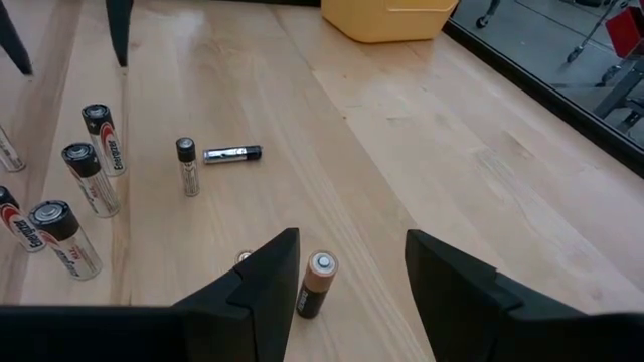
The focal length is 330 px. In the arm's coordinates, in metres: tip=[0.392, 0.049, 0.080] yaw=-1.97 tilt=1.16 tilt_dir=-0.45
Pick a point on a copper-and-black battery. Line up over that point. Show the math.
Copper-and-black battery: pixel (323, 264)
Where the gripper would land: (322, 340)
Offset right in the image ≈ -0.005 m
Offset up in the image ≈ 0.015 m
Image right, in the arm's axes = (cos(yaw), sin(yaw)) = (cos(-1.97), sin(-1.97)) = (-0.389, -0.921)
Image up, in the arm's axes = (-sin(yaw), cos(yaw)) = (0.921, -0.389)
Move = offset right · image right + offset up · image up = -0.005 · (-0.389, -0.921) + 0.015 · (0.921, -0.389) = (0.016, -0.001) m
New position = tip + move = (0.392, 0.049) + (0.016, -0.001) = (0.408, 0.048) m
Distance to move = √(0.016² + (-0.001)²) = 0.016 m
Already lined up (within 0.02 m)? 0.016 < 0.02, so yes
